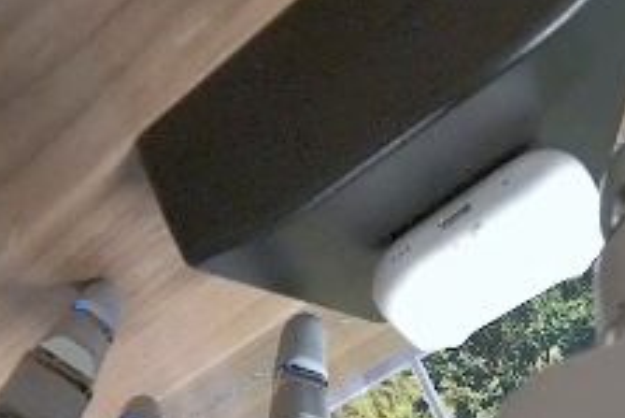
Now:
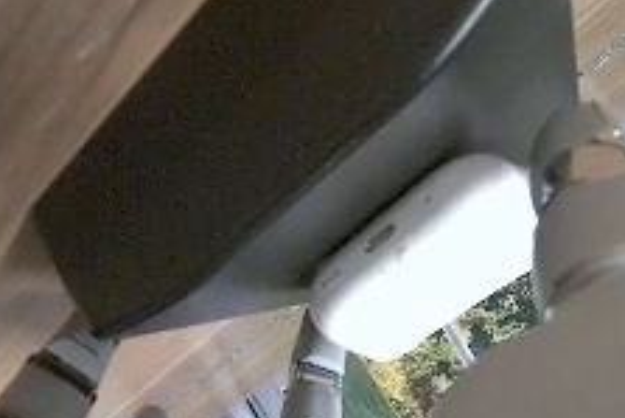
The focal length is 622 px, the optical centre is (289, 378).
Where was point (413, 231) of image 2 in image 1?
[489, 209]
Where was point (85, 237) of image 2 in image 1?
[194, 162]
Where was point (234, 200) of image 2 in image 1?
[354, 130]
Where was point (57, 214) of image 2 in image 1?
[168, 141]
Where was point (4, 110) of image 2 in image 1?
[161, 11]
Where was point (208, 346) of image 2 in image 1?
[218, 370]
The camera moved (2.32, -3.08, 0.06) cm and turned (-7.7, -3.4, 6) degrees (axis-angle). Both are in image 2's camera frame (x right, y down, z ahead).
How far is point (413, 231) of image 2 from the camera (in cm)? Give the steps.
Match in image 1: (489, 209)
Lens distortion: small, but non-square pixels can throw off triangulation
Estimated depth ≈ 13.6 cm
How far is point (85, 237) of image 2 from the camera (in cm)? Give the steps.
Match in image 1: (194, 162)
Lens distortion: small, but non-square pixels can throw off triangulation
Estimated depth ≈ 12.4 cm
